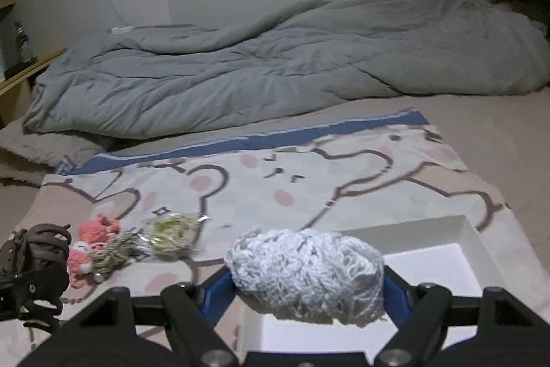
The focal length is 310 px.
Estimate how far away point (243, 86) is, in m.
0.746
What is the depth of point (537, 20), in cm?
84.8
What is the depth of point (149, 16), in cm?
98.4
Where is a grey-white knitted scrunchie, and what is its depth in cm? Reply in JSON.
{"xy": [312, 276], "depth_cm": 11.4}
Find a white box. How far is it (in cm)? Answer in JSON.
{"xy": [446, 252], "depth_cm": 36.2}
